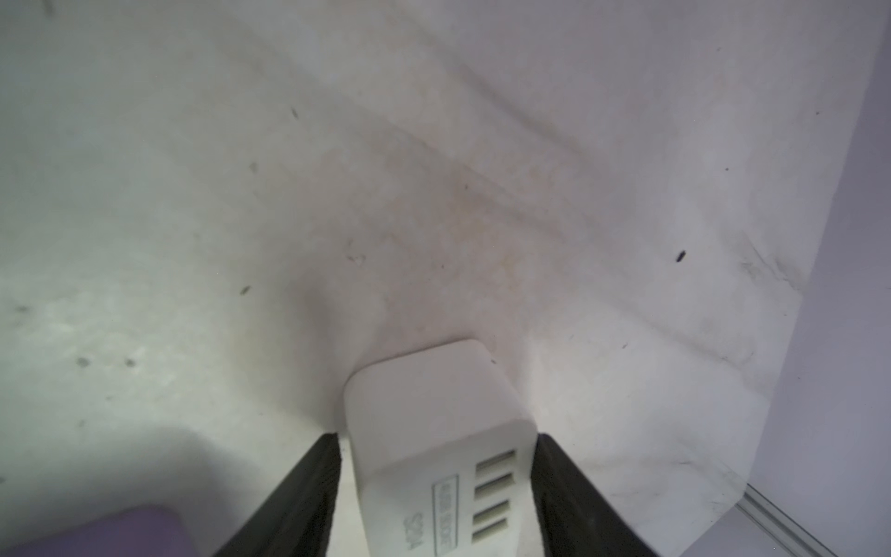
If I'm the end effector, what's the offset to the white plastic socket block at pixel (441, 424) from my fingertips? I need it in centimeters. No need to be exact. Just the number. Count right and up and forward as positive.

0, 2, -1

